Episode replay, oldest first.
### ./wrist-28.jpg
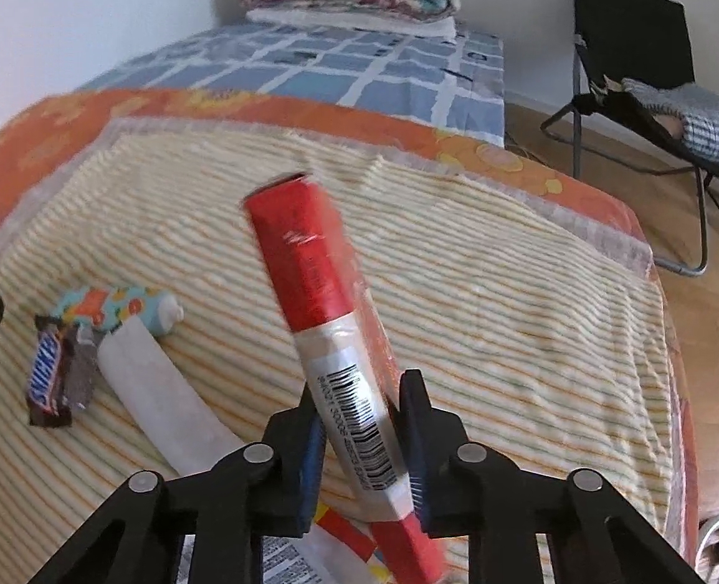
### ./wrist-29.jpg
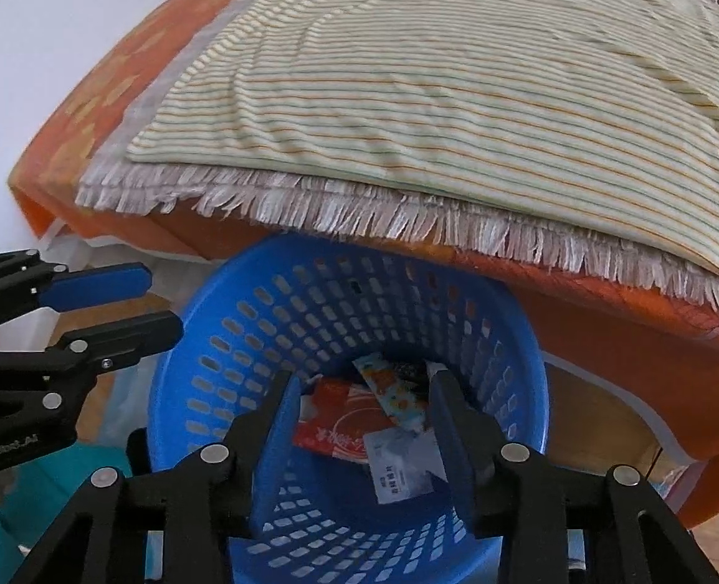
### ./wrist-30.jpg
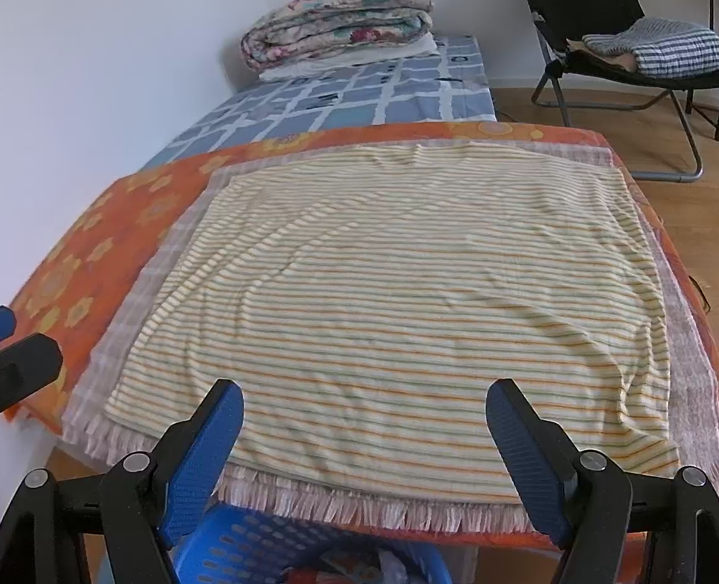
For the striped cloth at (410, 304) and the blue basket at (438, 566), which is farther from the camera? striped cloth
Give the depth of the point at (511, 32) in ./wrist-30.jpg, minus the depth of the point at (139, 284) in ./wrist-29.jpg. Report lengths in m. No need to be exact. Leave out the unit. 1.20
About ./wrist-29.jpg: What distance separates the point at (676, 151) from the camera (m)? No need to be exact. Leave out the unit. 0.15
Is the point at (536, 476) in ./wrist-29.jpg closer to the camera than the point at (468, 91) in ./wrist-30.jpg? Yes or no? yes
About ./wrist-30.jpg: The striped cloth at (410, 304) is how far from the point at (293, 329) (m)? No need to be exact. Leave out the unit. 0.11
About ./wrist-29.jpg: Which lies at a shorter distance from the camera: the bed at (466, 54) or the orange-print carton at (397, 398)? bed
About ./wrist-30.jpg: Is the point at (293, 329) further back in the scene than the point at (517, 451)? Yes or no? yes
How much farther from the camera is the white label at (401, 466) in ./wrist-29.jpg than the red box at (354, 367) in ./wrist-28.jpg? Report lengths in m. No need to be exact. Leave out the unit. 0.26
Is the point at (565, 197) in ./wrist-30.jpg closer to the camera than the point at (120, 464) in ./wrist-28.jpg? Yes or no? no
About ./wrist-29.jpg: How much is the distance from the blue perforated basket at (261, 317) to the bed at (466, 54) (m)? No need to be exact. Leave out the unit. 0.25
